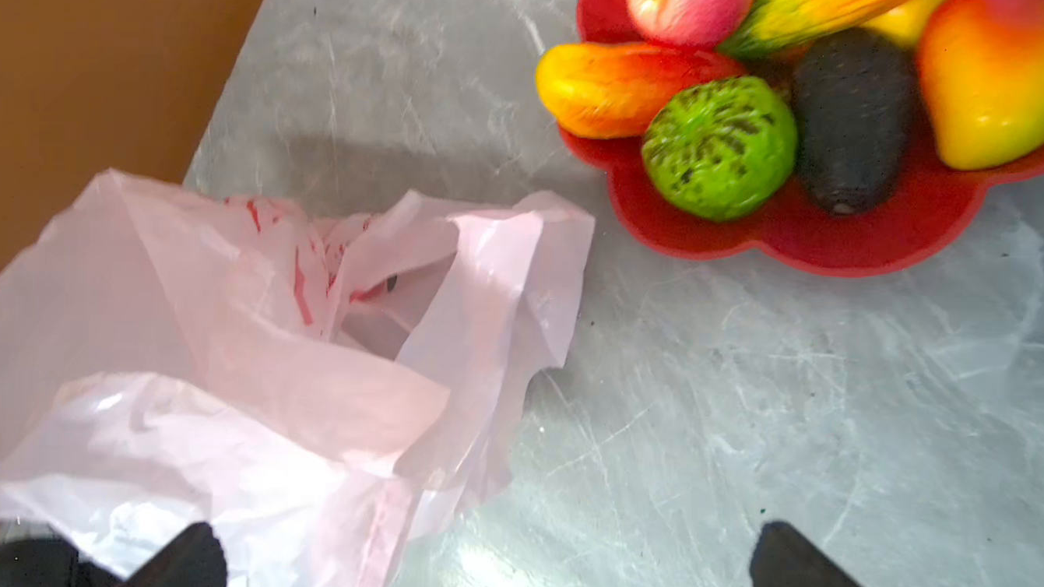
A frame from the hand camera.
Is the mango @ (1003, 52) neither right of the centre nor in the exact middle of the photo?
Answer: no
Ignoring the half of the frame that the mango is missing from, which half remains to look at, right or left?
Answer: right
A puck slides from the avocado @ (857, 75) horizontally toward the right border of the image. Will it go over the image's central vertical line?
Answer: no
